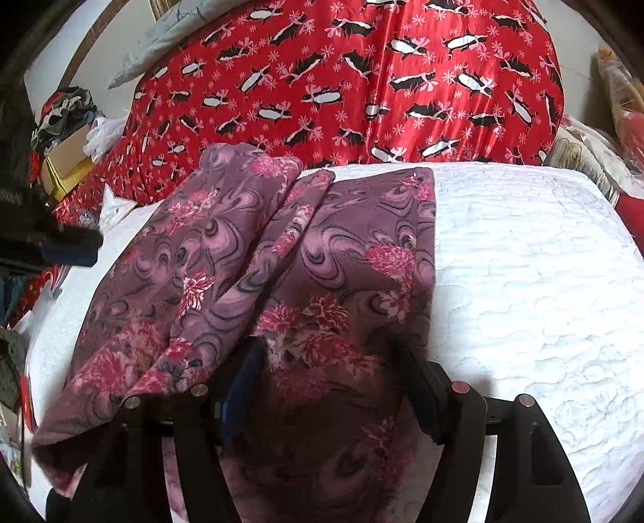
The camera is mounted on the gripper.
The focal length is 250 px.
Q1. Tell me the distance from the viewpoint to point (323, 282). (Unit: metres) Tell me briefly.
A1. About 0.133 metres from the camera.

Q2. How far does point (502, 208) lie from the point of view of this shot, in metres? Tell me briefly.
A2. It's about 0.158 metres away.

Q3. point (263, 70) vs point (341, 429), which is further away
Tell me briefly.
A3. Farther: point (263, 70)

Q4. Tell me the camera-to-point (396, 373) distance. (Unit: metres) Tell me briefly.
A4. 0.100 metres from the camera.

